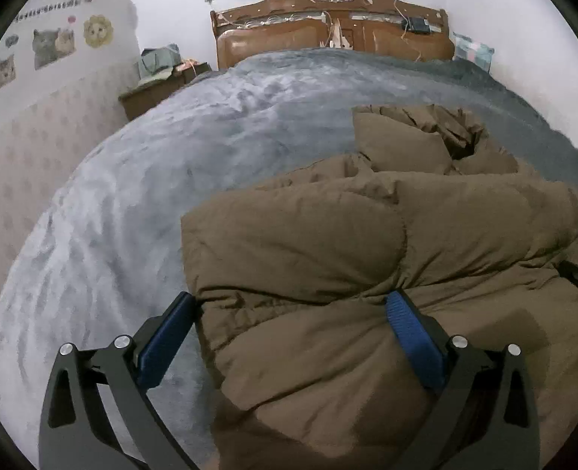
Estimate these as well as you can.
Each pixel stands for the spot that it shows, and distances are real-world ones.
The distance separating point column 379, row 89 and point column 397, row 279 is roughly thirty inches.
Of point column 153, row 159 and point column 397, row 279, the one farther from the camera is point column 153, row 159.
Seen from the camera, point column 153, row 291 lies at a depth of seven inches.
The photo places point column 395, row 185 at a depth of five inches.
In camera coordinates, point column 129, row 233 has a depth of nine inches.
The distance of point column 153, row 159 from point column 153, row 291 is about twelve inches.
Looking through the camera, point column 201, row 230 is about five inches away.
